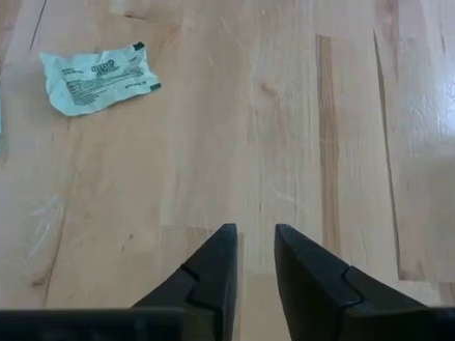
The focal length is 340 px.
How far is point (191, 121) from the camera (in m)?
0.186
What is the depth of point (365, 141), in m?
0.205
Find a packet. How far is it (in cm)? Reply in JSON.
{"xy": [98, 79], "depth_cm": 17.9}
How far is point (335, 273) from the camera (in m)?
0.074
